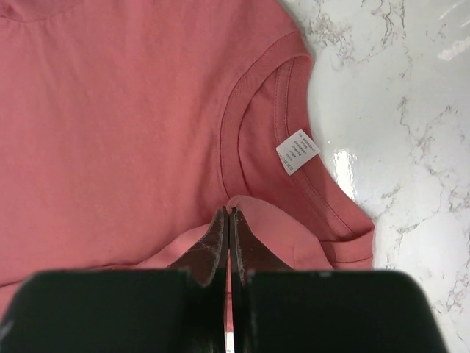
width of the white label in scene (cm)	3.1
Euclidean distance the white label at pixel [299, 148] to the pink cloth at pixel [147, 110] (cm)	14.9
